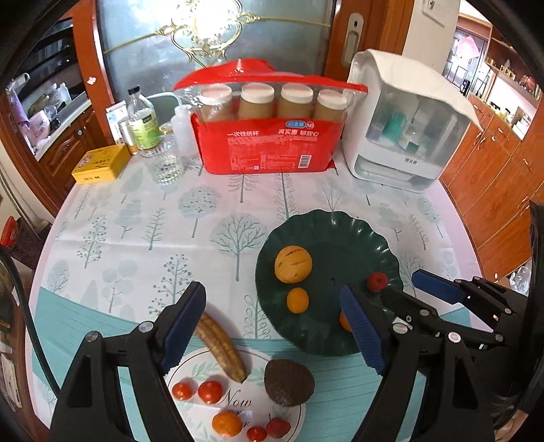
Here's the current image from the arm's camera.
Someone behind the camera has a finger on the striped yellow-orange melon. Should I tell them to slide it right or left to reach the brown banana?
Left.
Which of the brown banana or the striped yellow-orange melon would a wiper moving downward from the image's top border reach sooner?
The striped yellow-orange melon.
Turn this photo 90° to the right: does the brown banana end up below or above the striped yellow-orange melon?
Above.
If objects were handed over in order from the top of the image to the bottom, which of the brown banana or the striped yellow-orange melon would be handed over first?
The striped yellow-orange melon.
